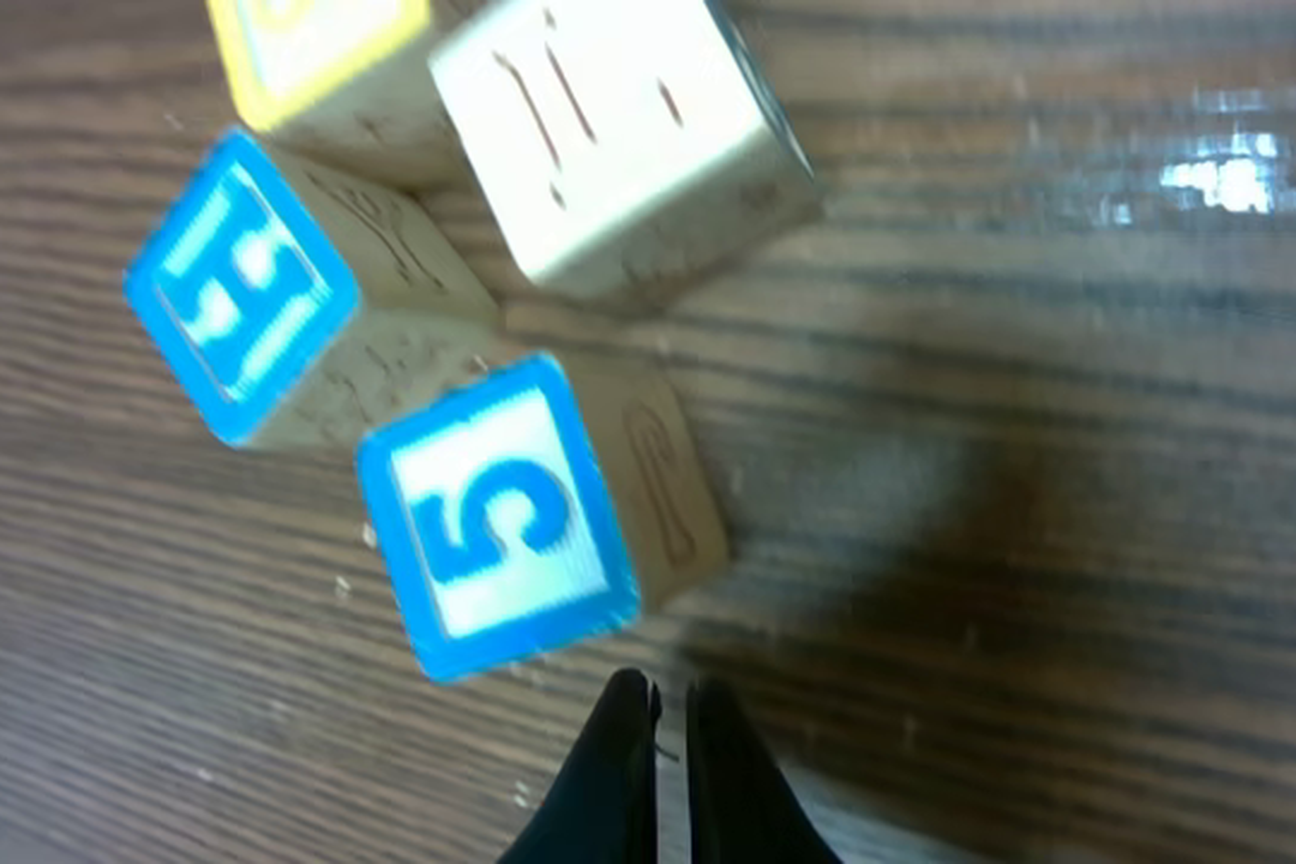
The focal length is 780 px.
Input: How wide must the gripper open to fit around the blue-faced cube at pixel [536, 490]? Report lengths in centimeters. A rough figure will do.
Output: 4
